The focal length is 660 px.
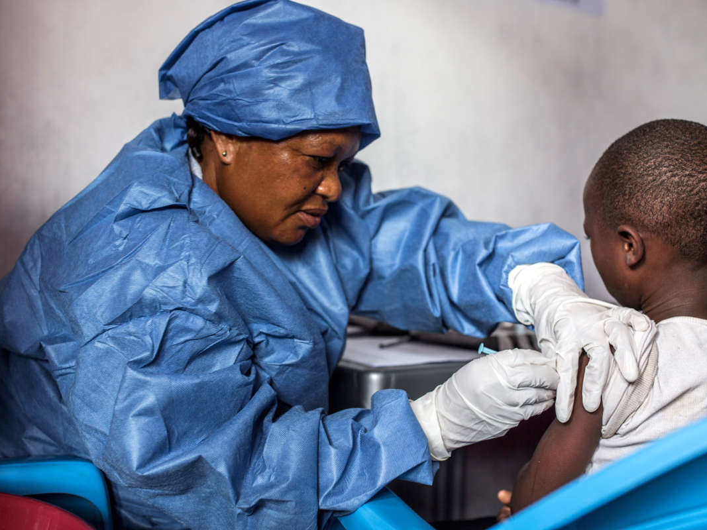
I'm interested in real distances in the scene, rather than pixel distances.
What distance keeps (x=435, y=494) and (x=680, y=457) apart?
67 cm

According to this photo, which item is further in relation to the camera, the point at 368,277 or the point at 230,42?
the point at 368,277

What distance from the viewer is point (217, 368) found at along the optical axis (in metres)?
0.80

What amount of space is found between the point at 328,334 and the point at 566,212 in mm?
1127

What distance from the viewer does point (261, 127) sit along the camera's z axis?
912mm

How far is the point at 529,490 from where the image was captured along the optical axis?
78 centimetres

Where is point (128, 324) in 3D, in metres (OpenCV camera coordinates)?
(-0.26, 0.07, 0.77)

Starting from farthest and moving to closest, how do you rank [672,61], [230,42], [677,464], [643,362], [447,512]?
[672,61] → [447,512] → [230,42] → [643,362] → [677,464]

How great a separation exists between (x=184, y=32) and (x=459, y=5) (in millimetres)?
715

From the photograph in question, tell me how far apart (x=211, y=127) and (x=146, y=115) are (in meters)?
0.51

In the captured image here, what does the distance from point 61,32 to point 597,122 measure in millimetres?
1468

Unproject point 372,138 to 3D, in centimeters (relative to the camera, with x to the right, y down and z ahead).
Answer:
(3, -20, 106)

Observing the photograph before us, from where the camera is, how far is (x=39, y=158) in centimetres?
133

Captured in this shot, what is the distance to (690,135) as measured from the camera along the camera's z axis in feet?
2.68

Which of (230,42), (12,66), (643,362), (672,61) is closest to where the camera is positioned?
(643,362)

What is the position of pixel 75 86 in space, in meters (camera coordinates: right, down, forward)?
(-0.55, -0.36, 1.33)

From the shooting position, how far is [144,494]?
754 mm

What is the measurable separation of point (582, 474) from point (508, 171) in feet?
3.88

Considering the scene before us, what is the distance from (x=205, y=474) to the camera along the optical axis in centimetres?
75

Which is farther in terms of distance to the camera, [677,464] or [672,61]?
[672,61]

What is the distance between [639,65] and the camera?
6.73 ft

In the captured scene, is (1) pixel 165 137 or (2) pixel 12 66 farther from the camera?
(2) pixel 12 66

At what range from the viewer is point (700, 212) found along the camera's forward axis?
795 millimetres
